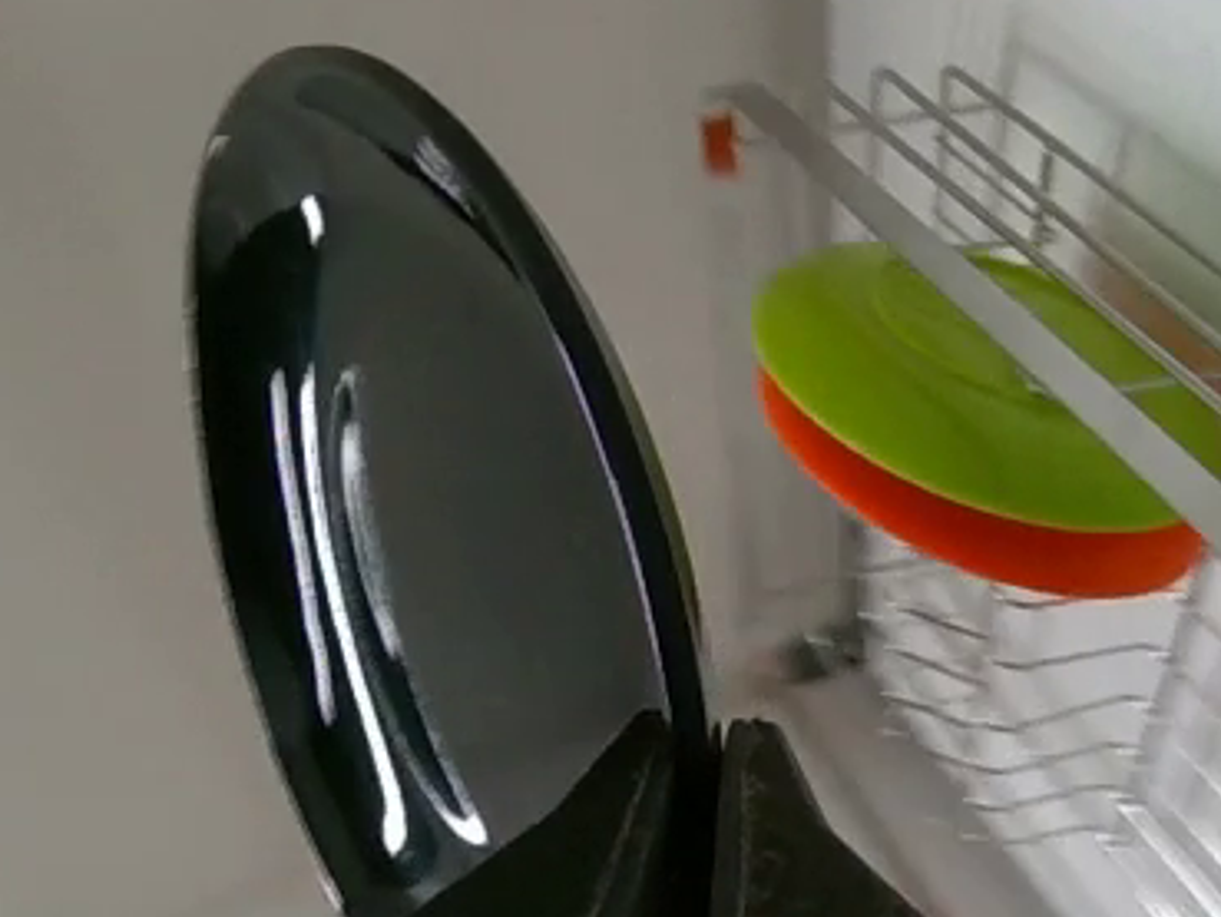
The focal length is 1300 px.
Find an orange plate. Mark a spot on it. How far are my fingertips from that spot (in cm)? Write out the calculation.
Where the fingertips would meet: at (705, 744), depth ≈ 14.9 cm
Orange plate: at (1053, 561), depth ≈ 35.6 cm
Ahead = object depth − fingertip depth = 35.6 − 14.9 = 20.7 cm
Right of the fingertips ≈ 8.8 cm
Down from the fingertips ≈ -2.7 cm
Total distance = √(ahead² + right² + down²) = √(20.7² + 8.8² + (-2.7)²) = 22.7 cm
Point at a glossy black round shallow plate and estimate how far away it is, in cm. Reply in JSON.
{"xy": [451, 551], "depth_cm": 19.8}
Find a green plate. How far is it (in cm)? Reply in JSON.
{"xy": [885, 362], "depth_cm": 36.6}
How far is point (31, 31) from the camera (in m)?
0.452
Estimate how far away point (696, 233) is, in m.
0.628
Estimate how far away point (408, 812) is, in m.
0.223
